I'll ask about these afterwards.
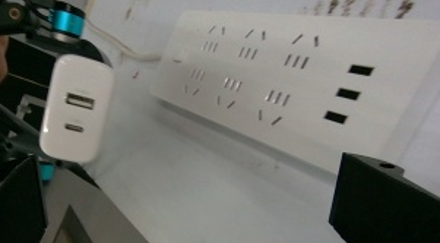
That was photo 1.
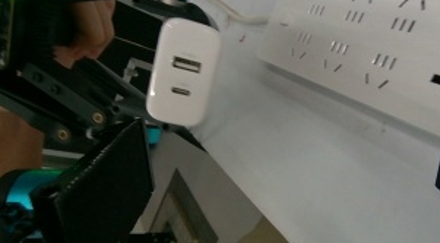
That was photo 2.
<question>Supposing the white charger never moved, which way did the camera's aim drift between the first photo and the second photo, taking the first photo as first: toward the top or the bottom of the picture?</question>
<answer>The bottom</answer>
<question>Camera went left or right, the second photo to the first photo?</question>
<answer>Right</answer>
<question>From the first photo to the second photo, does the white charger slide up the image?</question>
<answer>Yes</answer>
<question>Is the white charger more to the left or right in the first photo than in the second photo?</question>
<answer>Left</answer>
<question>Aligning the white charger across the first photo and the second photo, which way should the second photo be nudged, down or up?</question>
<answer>Down</answer>
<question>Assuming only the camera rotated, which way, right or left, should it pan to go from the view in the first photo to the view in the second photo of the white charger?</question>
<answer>Left</answer>
